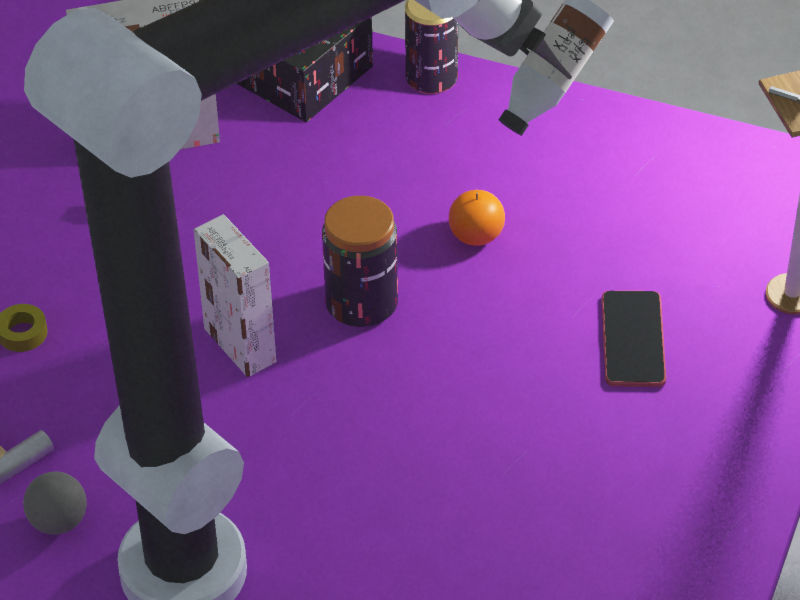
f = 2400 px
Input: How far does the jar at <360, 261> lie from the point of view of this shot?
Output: ~2.67 m
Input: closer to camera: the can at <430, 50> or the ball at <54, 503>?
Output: the ball
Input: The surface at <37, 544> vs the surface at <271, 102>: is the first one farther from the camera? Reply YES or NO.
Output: NO
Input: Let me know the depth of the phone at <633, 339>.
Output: ~2.73 m
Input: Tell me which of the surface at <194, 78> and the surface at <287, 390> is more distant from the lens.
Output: the surface at <287, 390>
